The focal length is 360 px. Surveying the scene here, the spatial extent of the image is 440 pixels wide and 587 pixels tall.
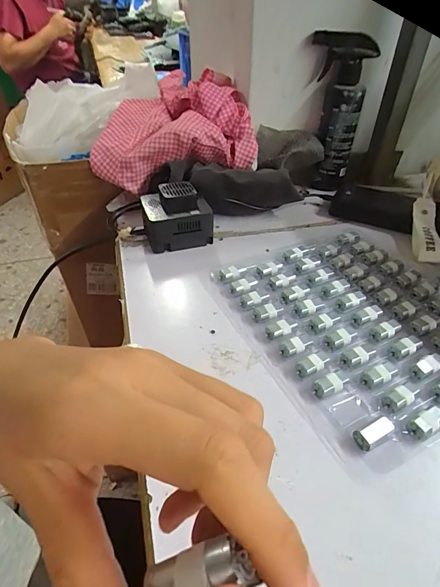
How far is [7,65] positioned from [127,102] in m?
1.349

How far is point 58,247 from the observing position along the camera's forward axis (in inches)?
22.23

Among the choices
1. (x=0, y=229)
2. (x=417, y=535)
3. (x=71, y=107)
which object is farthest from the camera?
(x=0, y=229)

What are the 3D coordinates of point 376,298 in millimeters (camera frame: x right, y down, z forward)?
(162, 5, 369)

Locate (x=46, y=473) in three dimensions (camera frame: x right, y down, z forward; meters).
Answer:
(-0.052, 0.055, 0.107)

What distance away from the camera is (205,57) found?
2.476 feet

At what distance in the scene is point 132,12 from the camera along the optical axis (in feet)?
7.153

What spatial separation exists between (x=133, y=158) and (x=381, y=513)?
0.468m

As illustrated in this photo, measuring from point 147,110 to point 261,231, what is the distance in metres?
0.274

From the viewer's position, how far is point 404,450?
0.815ft

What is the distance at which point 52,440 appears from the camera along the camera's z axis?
9.6cm

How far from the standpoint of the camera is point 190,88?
1.868 ft

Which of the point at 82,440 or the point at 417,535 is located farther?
the point at 417,535

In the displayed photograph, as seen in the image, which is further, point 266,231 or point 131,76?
point 131,76

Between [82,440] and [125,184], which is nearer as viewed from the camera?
[82,440]

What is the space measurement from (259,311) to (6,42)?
1.786m

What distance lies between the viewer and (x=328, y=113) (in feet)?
1.772

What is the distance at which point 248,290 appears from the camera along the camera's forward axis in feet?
1.218

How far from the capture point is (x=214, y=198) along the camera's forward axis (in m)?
0.482

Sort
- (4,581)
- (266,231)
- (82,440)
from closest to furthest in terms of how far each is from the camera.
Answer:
(82,440) → (4,581) → (266,231)

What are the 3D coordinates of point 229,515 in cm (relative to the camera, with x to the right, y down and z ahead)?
(0.2, 5.1, 8.1)

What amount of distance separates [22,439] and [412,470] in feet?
0.808

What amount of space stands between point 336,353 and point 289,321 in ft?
0.167
